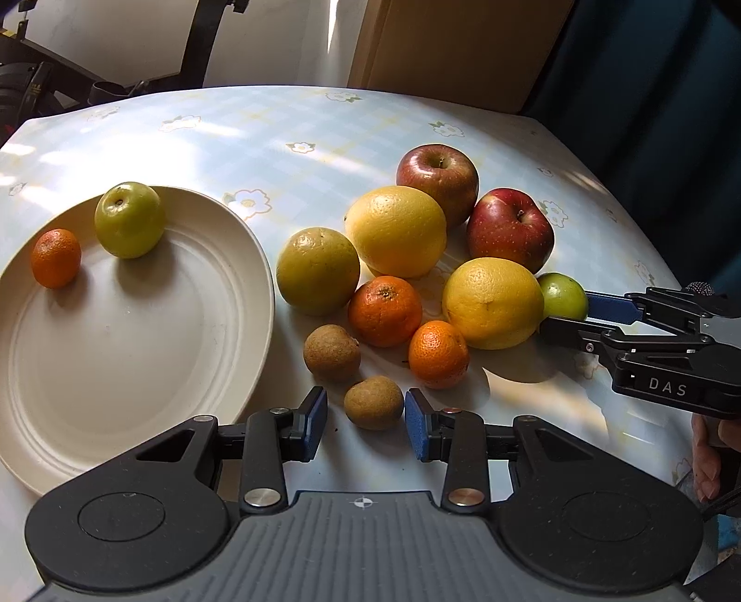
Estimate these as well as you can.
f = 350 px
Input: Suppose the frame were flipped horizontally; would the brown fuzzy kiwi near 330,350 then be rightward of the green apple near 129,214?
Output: No
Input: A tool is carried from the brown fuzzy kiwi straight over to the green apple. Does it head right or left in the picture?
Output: Left
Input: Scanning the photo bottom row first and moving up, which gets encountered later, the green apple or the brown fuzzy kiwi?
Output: The green apple
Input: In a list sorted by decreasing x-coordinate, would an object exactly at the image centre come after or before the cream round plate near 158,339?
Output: Before
